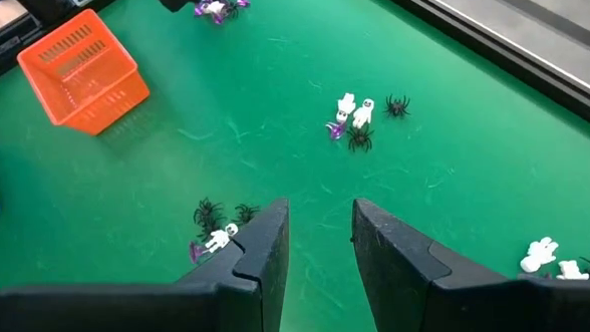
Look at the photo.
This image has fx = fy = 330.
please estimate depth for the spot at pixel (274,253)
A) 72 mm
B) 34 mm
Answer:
A) 72 mm
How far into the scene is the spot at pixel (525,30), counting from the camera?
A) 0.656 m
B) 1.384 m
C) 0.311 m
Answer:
B) 1.384 m
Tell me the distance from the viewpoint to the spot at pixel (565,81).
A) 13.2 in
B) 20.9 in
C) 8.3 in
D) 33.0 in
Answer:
A) 13.2 in
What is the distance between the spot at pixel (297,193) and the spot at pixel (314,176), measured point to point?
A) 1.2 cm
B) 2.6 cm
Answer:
B) 2.6 cm
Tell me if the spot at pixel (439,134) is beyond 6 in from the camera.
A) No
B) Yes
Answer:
B) Yes
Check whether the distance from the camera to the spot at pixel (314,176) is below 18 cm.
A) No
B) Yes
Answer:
A) No
